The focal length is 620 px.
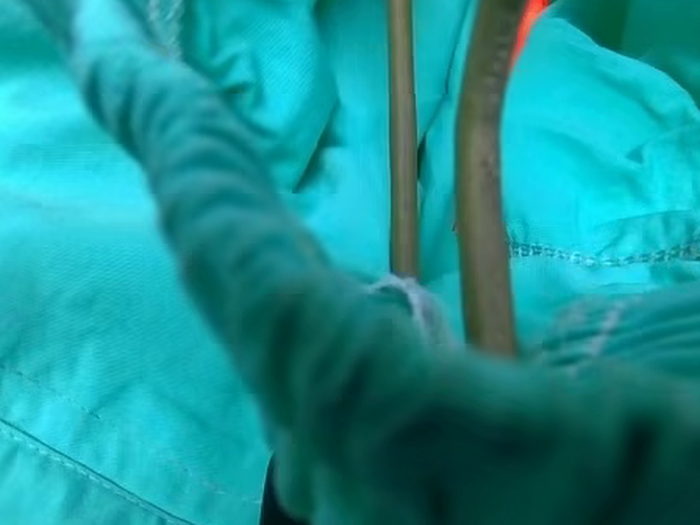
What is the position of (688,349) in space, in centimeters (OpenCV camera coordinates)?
(4.8, 1.2, 8.9)

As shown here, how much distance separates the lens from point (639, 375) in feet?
0.29

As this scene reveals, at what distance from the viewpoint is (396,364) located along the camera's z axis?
7.9 centimetres

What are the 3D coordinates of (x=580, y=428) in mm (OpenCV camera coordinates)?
(31, 22, 83)

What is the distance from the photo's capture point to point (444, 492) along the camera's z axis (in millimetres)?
81

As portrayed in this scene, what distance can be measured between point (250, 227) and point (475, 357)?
0.04 meters

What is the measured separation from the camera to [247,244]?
9.3 centimetres

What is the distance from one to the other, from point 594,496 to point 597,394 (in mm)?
14

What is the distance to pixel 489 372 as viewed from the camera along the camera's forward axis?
0.272 ft

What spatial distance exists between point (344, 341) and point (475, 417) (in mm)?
21

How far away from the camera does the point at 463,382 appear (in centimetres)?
8.2

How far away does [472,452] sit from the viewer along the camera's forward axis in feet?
0.27

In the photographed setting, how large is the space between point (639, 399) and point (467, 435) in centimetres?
2.6

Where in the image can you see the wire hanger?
(402, 96)

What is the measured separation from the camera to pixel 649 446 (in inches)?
3.38
